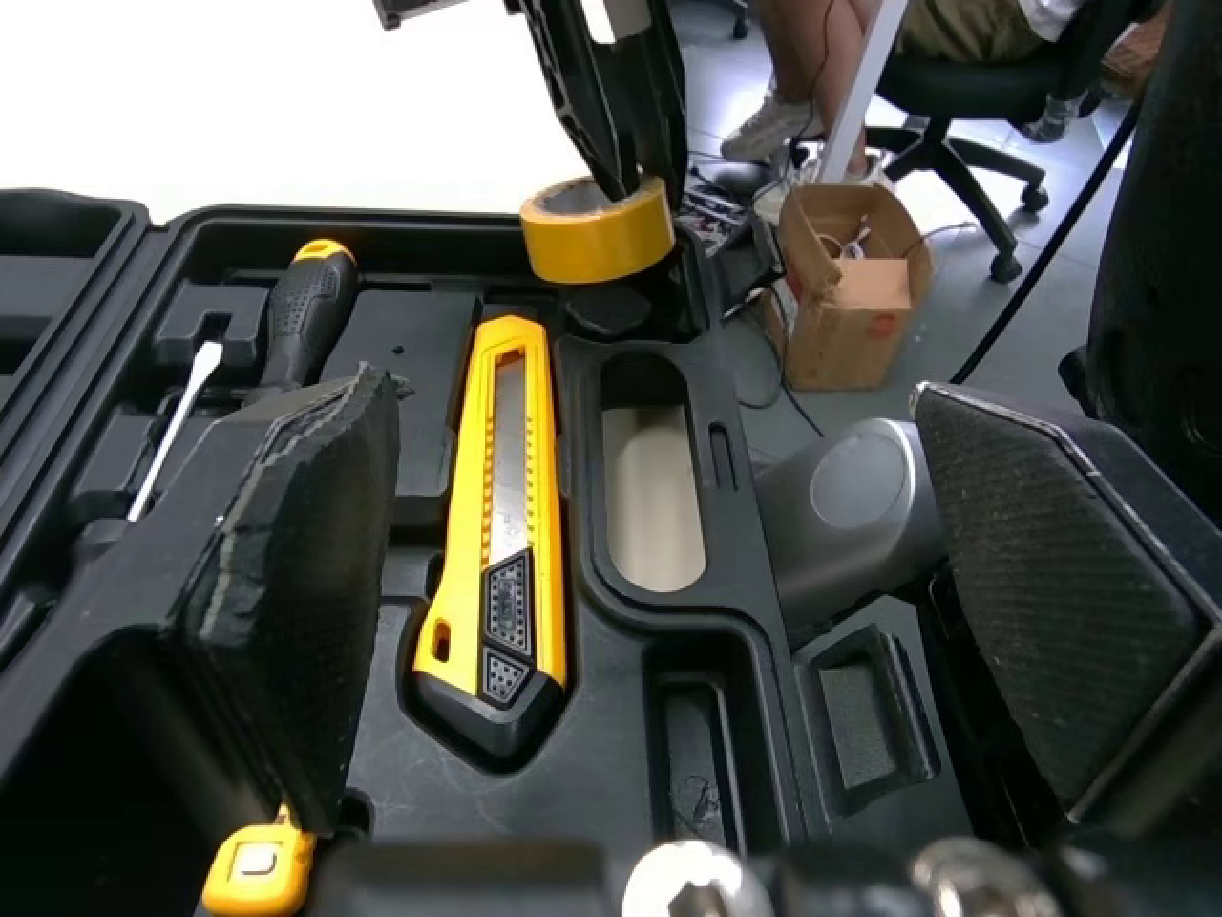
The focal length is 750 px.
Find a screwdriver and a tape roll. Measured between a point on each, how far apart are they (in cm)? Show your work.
Screwdriver: pixel (312, 300), depth ≈ 24.3 cm
Tape roll: pixel (587, 237), depth ≈ 23.0 cm
Gap in the image plane ≈ 9.2 cm
Depth gap = 24.3 - 23.0 = 1.3 cm
Distance = sqrt(gap in the image plane^2 + depth gap^2) = sqrt(9.2^2 + 1.3^2) = 9.3 cm
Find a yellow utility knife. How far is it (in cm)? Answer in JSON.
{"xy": [489, 677], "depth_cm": 17.0}
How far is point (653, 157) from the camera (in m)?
0.239
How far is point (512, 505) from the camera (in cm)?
20.3
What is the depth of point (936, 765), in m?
0.144
